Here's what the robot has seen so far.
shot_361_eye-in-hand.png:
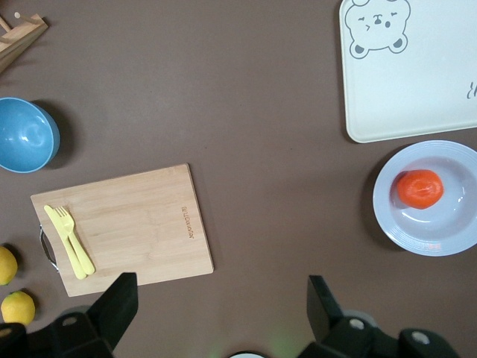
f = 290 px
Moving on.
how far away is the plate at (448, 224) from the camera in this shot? Roughly 0.588 m.
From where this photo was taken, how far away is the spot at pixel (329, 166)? Somewhere near 0.577 m.
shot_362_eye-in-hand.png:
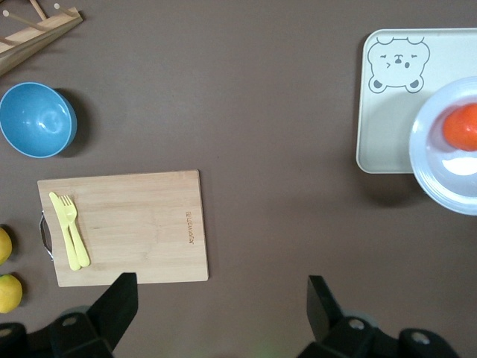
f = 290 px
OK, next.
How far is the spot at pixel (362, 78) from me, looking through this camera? Roughly 0.543 m from the viewpoint.
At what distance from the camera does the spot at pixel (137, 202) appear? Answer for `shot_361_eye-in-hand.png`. Estimated at 0.581 m.
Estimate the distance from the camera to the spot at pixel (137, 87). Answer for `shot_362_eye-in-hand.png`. Close to 0.560 m.
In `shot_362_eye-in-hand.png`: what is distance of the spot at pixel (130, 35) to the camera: I'd say 0.543 m.
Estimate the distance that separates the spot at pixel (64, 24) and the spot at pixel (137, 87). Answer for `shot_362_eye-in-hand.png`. Looks like 0.163 m.
